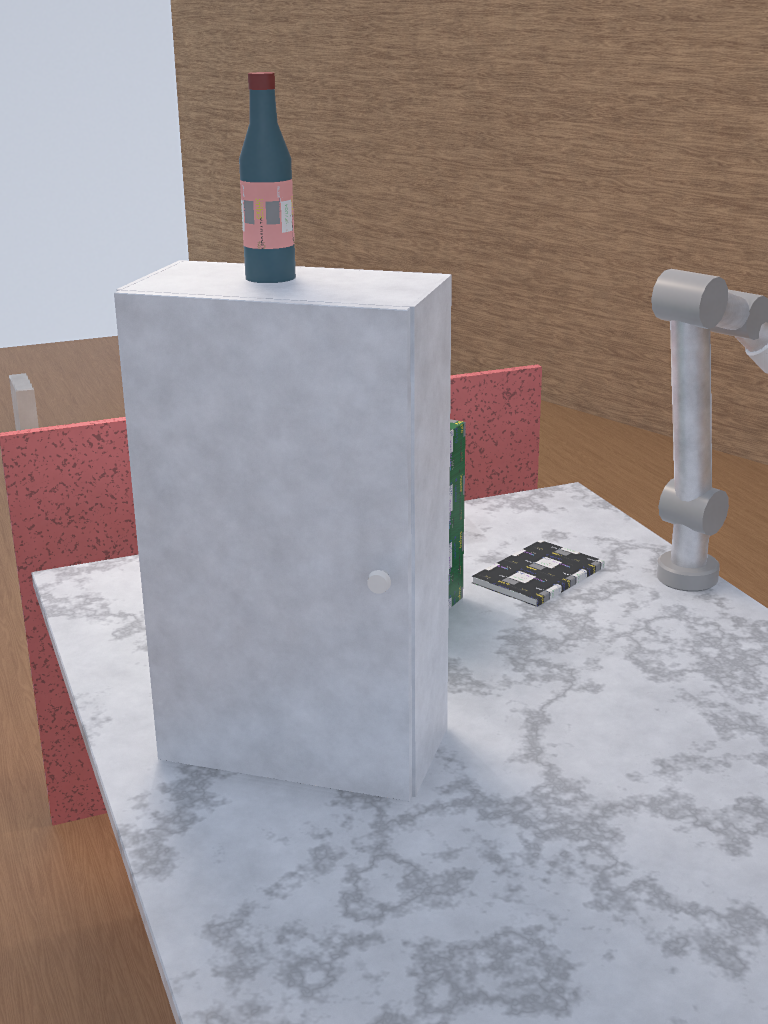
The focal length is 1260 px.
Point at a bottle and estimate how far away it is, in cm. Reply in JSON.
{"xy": [266, 189], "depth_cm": 143.8}
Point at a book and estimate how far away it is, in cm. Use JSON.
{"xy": [538, 572], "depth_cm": 218.1}
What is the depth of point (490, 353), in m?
5.472
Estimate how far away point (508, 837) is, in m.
1.528
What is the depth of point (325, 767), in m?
1.611
